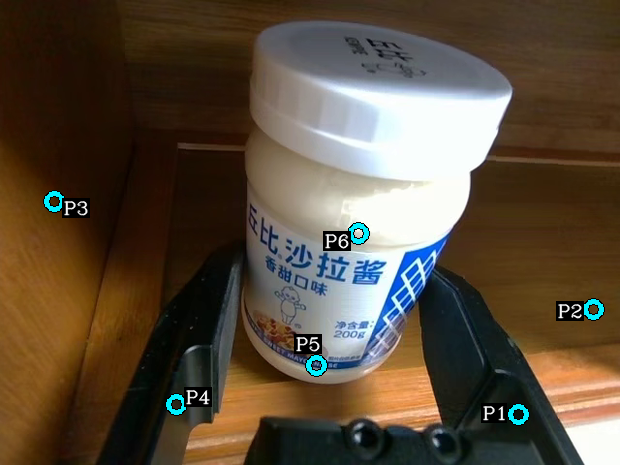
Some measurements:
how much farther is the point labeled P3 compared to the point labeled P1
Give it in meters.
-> 0.025 m
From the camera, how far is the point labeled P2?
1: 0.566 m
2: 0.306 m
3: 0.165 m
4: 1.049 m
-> 3
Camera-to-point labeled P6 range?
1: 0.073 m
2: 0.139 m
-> 1
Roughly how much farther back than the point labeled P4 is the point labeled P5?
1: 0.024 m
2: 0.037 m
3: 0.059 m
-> 2
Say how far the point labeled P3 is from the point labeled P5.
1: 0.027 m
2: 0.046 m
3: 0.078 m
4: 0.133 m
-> 3
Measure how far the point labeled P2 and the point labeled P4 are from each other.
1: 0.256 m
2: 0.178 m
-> 2
